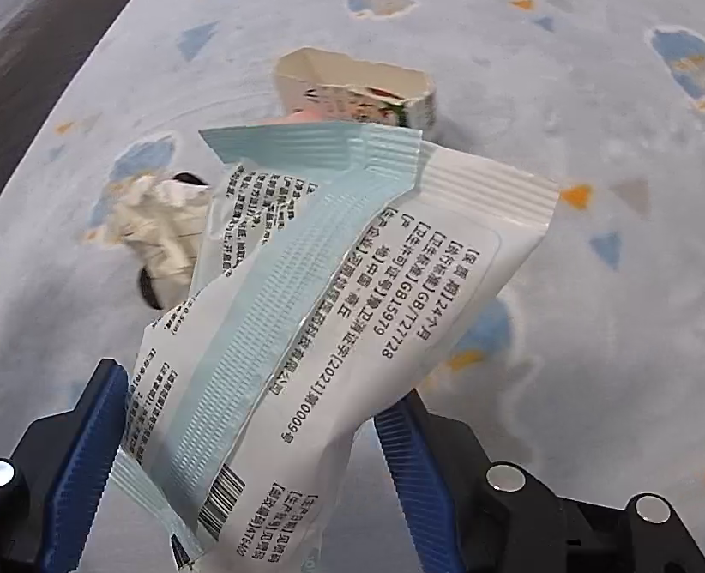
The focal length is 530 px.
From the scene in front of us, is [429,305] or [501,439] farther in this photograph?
[501,439]

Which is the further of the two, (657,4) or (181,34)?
(181,34)

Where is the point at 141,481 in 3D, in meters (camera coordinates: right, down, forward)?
(-0.048, 0.047, 0.111)

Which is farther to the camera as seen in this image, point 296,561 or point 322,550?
point 322,550

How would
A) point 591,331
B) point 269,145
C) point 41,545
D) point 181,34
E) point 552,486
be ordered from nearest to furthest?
point 41,545
point 269,145
point 552,486
point 591,331
point 181,34

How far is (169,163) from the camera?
11.10 inches

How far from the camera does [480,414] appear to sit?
6.83 inches

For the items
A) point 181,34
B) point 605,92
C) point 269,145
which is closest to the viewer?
point 269,145

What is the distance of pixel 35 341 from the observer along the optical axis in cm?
22.7

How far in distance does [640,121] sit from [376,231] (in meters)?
0.21

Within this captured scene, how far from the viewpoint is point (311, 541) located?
100 mm

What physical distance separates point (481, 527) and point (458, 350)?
11.6 centimetres

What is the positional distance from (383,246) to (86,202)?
249mm

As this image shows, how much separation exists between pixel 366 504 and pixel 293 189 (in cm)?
10.9

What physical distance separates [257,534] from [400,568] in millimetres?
76

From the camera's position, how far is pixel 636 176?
0.697ft

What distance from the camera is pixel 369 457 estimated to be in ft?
0.57

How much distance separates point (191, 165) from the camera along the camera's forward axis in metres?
0.28

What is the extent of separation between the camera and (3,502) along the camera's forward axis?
61 millimetres

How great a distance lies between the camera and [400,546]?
0.505 ft

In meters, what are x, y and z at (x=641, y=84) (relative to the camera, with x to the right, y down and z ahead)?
(0.164, -0.104, 0.243)

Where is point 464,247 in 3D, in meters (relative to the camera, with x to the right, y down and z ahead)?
(0.020, -0.007, 0.093)

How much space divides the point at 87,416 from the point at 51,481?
20 millimetres
